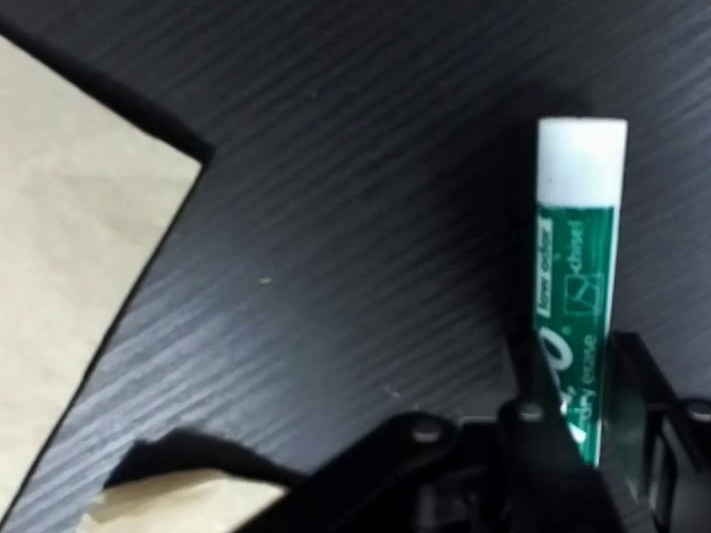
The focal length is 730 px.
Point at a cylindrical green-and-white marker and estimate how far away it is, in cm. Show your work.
Pixel: (580, 141)
Opposite edges: (535, 287), (612, 291)
Apparent size = √((612 − 535)² + (291 − 287)²) = 77 px
True size ≈ 1.7 cm
Depth = focal length × true size / apparent size = 730 × 1.7 / 77 = 16.1 cm
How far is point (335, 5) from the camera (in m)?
0.157
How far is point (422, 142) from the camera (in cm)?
16.5
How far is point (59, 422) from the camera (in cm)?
18.1
